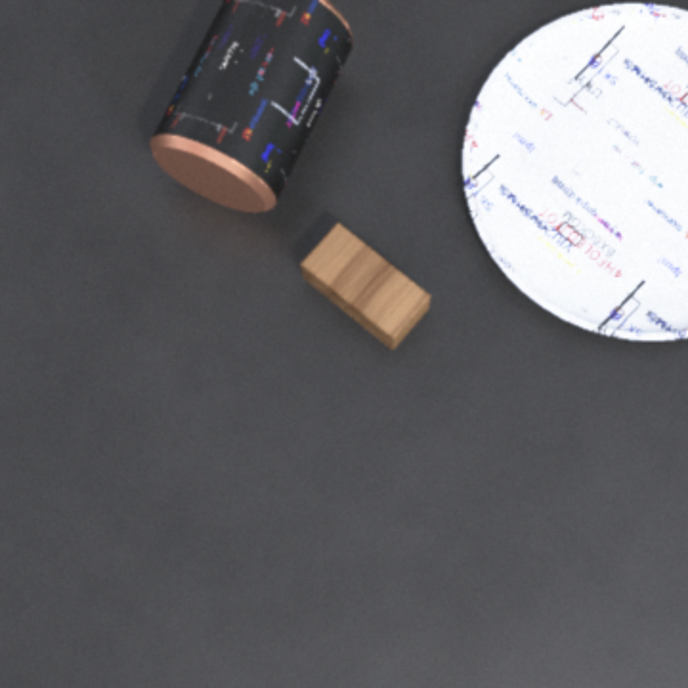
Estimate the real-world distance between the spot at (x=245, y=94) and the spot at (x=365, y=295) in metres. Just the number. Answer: 0.121
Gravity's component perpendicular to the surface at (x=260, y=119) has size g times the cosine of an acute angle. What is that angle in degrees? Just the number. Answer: 31
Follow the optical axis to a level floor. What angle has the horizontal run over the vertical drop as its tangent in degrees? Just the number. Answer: 14
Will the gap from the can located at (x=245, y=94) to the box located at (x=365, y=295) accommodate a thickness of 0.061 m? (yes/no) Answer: no
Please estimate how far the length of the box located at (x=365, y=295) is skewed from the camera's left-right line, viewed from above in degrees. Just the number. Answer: 40
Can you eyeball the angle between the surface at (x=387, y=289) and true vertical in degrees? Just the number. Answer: 90
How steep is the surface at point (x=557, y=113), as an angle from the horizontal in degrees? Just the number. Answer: 0
